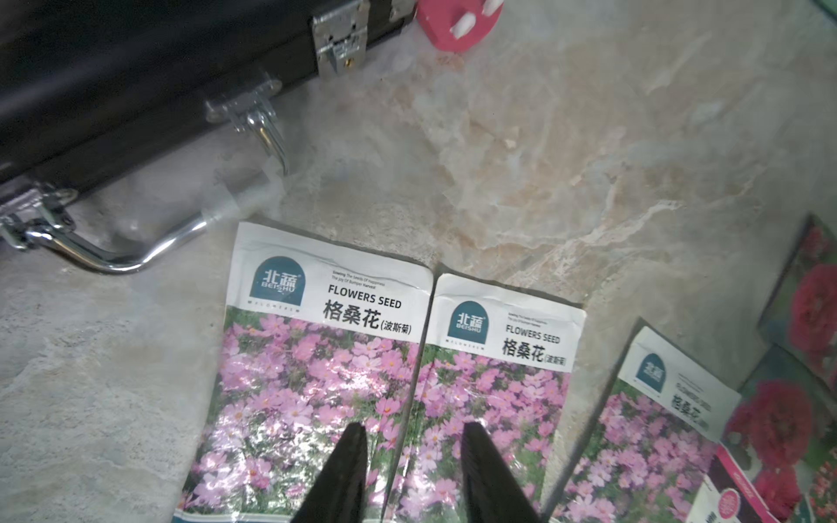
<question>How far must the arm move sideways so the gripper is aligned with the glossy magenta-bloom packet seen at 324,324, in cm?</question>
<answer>5.2 centimeters left</answer>
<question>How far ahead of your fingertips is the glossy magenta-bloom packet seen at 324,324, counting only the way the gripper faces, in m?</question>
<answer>0.075 meters</answer>
